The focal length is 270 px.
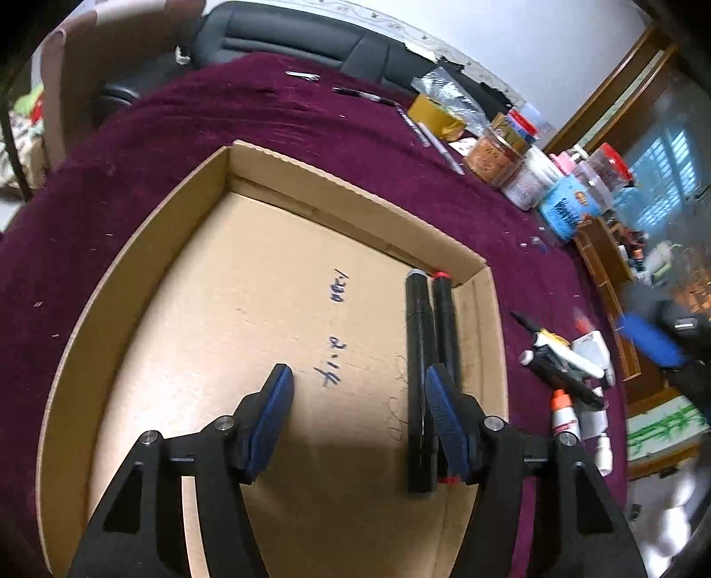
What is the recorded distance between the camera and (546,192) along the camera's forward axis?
372 mm

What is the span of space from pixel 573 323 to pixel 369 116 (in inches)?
16.77

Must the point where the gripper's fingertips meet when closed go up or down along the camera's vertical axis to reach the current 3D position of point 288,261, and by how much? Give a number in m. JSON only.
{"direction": "up", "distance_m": 0.059}

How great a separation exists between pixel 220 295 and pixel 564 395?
304mm

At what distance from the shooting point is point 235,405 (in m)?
0.111

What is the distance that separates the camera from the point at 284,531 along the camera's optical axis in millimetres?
89

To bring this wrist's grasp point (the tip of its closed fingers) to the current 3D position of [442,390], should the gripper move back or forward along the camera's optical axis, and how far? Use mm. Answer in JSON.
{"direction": "back", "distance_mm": 31}

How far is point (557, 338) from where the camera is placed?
24.4 centimetres

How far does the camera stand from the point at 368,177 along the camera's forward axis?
24.5 cm

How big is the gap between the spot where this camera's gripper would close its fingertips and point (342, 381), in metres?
0.012

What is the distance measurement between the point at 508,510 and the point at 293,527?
99 mm

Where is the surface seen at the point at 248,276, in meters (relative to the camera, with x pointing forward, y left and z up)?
(0.144, 0.060, 0.013)

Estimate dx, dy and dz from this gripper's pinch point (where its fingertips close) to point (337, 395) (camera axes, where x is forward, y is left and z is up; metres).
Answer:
(0.002, 0.009, -0.013)

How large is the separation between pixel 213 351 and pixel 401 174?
10.04 inches

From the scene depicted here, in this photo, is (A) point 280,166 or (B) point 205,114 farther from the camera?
(B) point 205,114

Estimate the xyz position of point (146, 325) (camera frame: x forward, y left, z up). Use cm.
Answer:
(10.7, 10.5, -1.2)

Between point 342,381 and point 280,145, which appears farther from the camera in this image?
point 280,145

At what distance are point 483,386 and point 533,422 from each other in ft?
0.329

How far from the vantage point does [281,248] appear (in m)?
0.163

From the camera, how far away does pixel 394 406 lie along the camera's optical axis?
5.62 inches

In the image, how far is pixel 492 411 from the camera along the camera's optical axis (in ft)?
0.451

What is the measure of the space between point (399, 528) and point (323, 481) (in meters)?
0.054

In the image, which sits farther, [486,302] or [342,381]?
[486,302]

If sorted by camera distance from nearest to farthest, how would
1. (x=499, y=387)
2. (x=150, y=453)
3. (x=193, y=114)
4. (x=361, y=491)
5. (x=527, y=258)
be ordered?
(x=150, y=453) → (x=361, y=491) → (x=499, y=387) → (x=193, y=114) → (x=527, y=258)

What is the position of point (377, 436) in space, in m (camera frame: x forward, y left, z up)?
(0.131, -0.011, -0.071)

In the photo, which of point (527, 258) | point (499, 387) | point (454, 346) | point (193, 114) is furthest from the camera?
point (527, 258)

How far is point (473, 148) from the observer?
1.214 ft
